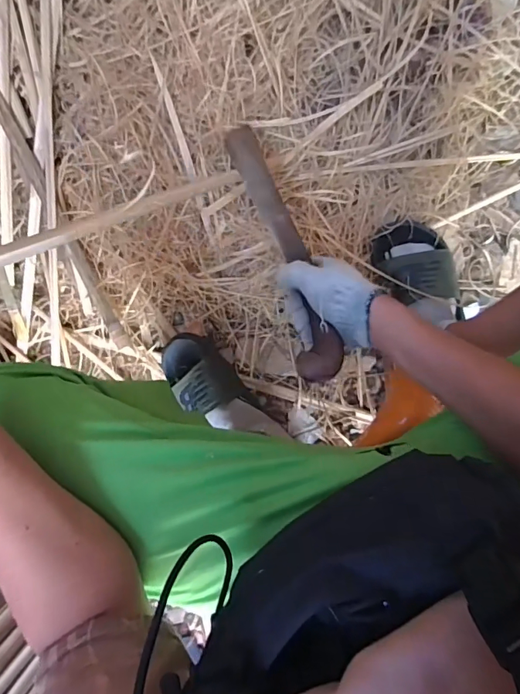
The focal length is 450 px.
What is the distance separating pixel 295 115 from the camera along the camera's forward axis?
0.695 metres

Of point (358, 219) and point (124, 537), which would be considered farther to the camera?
point (358, 219)

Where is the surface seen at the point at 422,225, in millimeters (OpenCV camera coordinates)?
(248, -186, 700)

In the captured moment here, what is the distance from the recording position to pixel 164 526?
438mm

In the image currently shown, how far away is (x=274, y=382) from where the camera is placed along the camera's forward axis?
79.1 cm

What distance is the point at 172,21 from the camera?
683 millimetres

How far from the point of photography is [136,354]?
0.824 metres

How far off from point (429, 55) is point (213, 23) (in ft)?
1.053

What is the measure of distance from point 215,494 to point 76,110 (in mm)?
665

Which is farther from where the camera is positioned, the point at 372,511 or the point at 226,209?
the point at 226,209

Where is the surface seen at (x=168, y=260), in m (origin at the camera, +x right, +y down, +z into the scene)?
(-0.155, -0.146, 0.757)

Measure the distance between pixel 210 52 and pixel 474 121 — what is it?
0.410 metres

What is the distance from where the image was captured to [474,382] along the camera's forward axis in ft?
1.362

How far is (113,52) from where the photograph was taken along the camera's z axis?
0.693m

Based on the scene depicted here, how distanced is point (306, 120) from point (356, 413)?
0.475 meters

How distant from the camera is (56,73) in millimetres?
725

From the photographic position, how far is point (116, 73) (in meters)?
0.720

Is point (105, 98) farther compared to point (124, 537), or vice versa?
point (105, 98)

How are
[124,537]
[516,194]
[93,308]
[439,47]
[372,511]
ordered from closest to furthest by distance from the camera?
1. [372,511]
2. [124,537]
3. [439,47]
4. [516,194]
5. [93,308]

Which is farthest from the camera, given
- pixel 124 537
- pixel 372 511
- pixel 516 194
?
pixel 516 194

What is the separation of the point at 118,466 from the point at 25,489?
0.305 ft

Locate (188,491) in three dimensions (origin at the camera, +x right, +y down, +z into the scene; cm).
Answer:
(-7.1, 14.2, 44.6)

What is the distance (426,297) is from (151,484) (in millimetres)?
459
